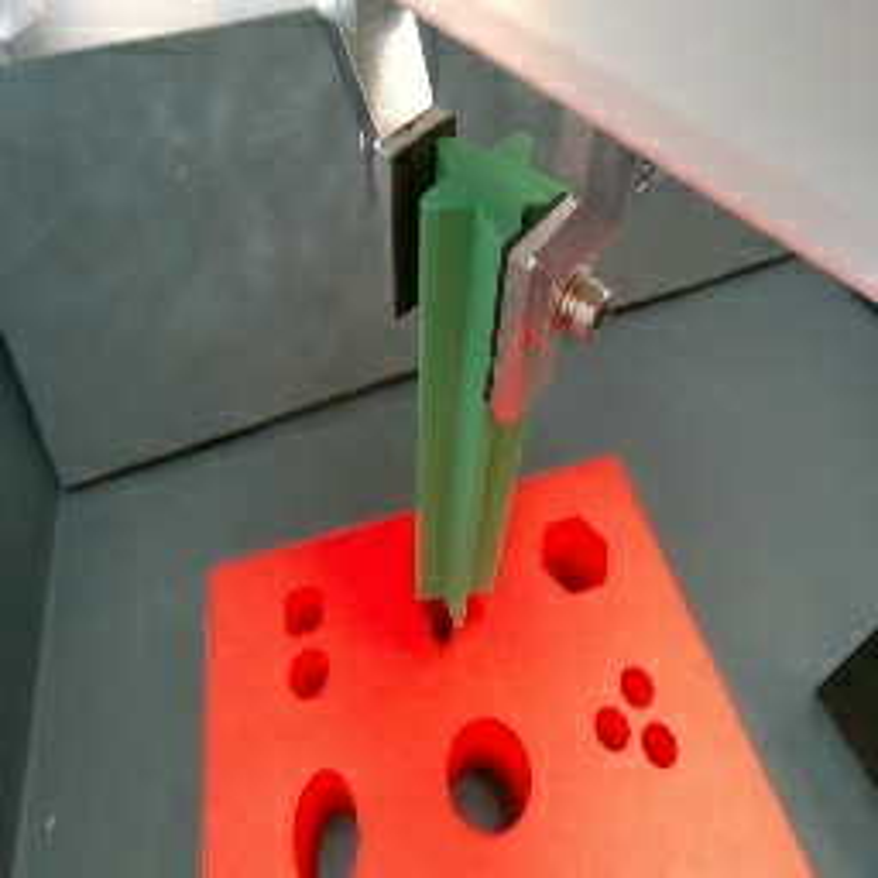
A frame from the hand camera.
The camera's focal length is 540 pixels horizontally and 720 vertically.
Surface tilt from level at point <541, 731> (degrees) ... 1 degree
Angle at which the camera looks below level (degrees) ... 48 degrees
